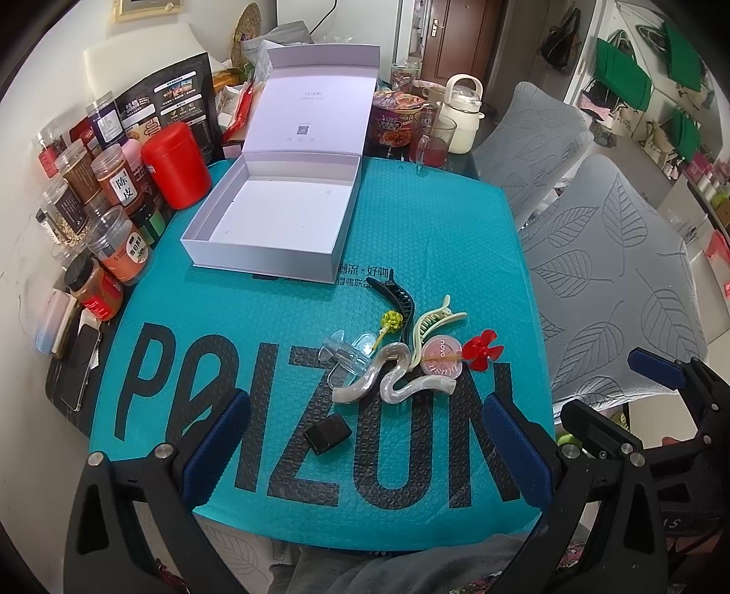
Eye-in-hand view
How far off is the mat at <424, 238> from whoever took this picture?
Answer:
16 inches
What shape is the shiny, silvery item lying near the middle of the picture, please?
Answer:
It is a wavy, curving shape, rather like a snake.
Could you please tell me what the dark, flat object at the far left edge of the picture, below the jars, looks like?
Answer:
It looks like a black smartphone.
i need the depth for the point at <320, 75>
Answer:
16 inches
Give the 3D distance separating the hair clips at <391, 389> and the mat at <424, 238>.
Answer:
9 inches
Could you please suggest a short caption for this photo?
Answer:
Hair accessories on a teal-covered table
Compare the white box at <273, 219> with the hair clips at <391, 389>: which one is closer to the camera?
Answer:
the hair clips
